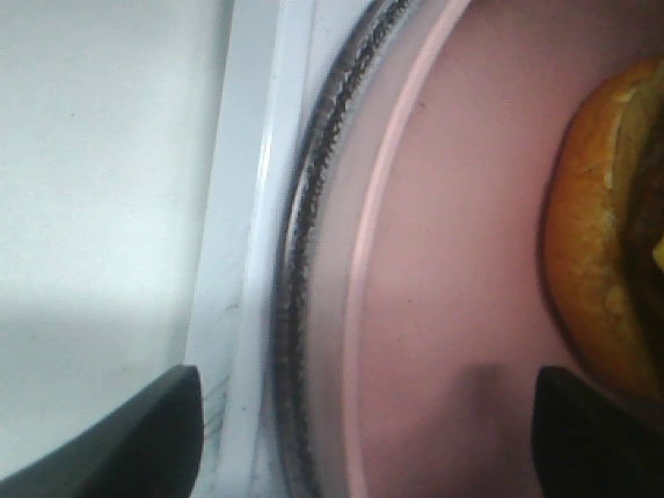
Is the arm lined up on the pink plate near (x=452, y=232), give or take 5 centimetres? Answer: yes
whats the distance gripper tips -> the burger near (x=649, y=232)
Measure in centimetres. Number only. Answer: 8.2
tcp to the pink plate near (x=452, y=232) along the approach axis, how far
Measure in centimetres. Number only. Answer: 4.2
